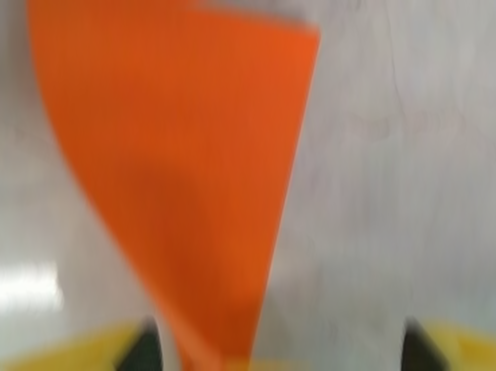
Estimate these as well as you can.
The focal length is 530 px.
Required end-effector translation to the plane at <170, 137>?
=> Left: 33 mm, up: 6 mm, forward: 79 mm.
